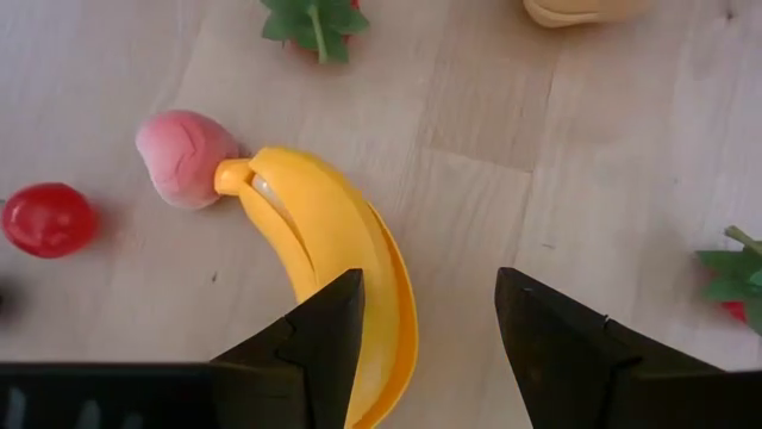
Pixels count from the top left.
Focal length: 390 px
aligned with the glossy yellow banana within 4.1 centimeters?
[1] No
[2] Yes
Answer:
[2]
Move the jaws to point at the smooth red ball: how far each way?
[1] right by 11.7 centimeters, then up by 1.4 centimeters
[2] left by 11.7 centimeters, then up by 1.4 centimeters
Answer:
[2]
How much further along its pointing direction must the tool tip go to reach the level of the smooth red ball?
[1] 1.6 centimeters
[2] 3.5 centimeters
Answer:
[1]
